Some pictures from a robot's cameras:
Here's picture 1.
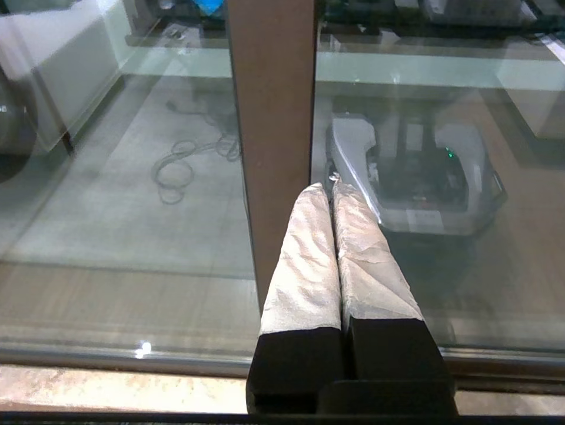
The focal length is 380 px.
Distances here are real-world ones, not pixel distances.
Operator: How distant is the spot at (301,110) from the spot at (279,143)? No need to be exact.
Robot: They're about 2 centimeters apart.
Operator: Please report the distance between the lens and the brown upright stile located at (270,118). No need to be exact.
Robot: It's about 15 centimeters away.
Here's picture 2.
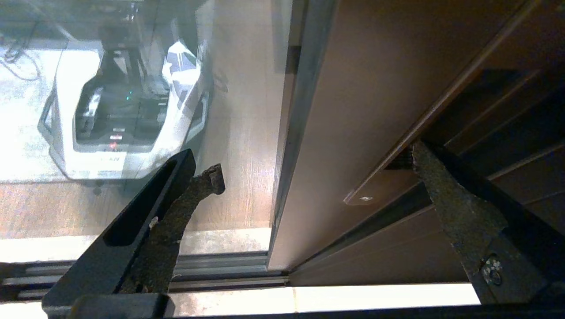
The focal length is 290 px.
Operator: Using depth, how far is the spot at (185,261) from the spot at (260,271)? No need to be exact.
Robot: That's roughly 27 centimeters.
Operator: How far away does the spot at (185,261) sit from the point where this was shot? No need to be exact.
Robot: It's roughly 103 centimeters from the lens.
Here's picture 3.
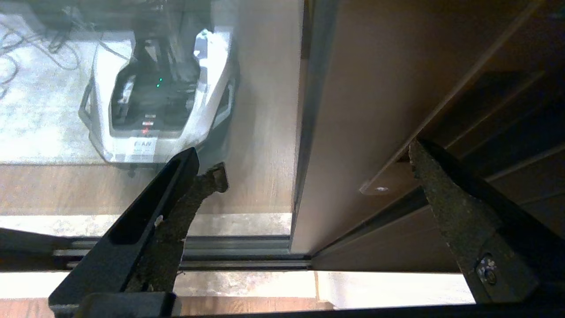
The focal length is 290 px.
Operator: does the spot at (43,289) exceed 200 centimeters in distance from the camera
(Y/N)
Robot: N
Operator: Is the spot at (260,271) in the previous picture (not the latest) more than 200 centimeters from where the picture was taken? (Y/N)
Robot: N
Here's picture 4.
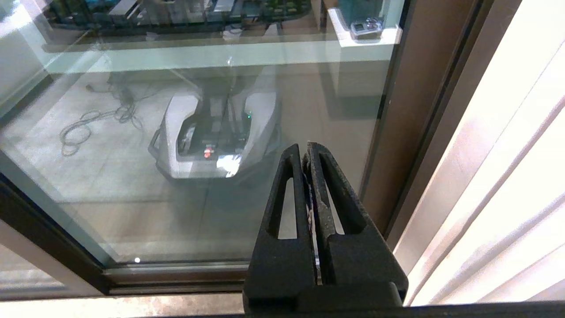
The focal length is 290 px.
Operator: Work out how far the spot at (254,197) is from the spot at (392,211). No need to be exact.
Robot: They're about 40 centimeters apart.
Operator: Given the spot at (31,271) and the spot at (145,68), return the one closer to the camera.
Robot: Should be the spot at (145,68).
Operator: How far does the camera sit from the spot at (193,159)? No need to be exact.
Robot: Its depth is about 70 centimeters.
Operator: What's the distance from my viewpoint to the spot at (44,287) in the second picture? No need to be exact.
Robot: That's 98 centimeters.
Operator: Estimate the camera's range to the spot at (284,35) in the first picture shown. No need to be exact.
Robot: Roughly 13 centimeters.
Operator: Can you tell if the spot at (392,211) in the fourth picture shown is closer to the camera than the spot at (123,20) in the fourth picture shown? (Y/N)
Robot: N
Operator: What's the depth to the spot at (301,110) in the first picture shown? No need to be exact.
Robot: About 15 centimeters.
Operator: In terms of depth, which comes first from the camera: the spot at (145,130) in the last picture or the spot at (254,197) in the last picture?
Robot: It looks like the spot at (145,130) in the last picture is nearer.
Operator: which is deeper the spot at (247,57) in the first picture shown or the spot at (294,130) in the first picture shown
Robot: The spot at (294,130) in the first picture shown, I'd say.
